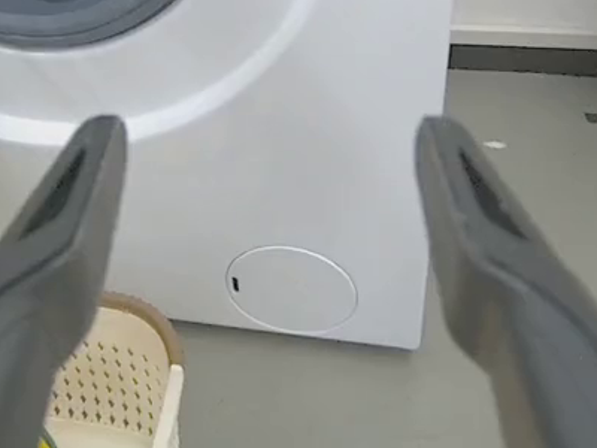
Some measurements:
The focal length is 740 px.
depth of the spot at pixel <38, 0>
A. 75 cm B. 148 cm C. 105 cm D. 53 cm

D.

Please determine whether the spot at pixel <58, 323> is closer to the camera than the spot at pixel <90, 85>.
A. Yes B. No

A.

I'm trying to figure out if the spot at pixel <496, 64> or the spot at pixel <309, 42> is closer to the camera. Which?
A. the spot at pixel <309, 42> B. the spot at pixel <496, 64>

A.

